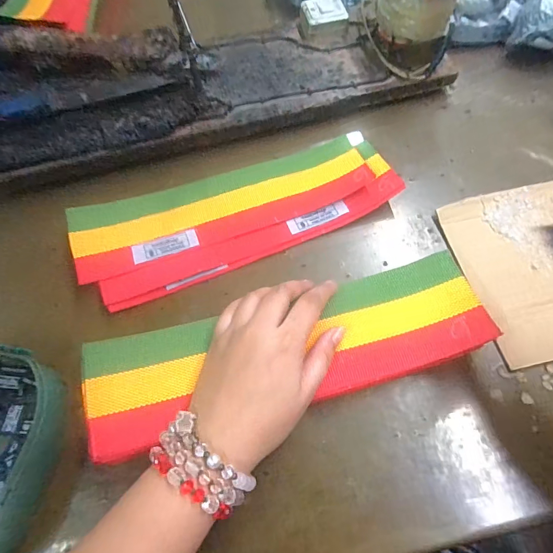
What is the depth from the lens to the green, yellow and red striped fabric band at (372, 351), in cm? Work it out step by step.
Edge pixels: (84, 412), (484, 308)
Real size parallel to the image plane ≈ 31.1 cm
Size in pixels = √((484 − 84)² + (412 − 308)²) = 413 px
Focal length ≈ 400 px
Distance from the camera = focal length × real size ÷ size in pixels = 400 × 31.1 ÷ 413 = 30.1 cm
